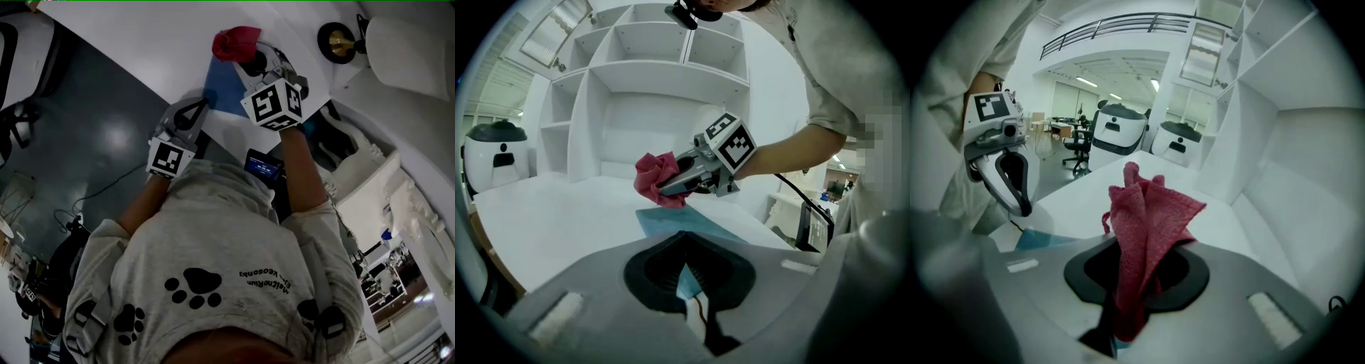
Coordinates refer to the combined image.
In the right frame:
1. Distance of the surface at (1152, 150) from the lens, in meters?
Roughly 1.17 m.
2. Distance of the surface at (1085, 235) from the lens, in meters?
Roughly 0.16 m.
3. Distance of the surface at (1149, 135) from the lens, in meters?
Roughly 1.76 m.
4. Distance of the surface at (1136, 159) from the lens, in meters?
Roughly 0.57 m.
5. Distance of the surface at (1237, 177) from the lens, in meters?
Roughly 0.37 m.
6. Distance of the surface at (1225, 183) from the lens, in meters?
Roughly 0.40 m.
